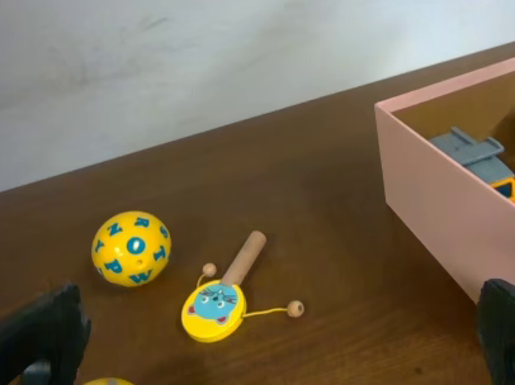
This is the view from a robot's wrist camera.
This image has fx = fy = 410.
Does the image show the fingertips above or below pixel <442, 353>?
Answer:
above
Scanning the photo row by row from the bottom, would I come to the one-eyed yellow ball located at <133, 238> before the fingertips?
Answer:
no
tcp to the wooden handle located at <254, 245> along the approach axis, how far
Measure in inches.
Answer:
8.5 inches
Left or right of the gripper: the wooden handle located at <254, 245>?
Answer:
left
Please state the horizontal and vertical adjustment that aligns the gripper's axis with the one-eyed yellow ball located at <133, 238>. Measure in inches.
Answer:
left by 4.8 inches / down by 5.2 inches
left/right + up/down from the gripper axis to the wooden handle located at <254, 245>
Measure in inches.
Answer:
left by 1.0 inches / down by 6.0 inches
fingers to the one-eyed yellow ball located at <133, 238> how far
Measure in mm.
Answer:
267 millimetres
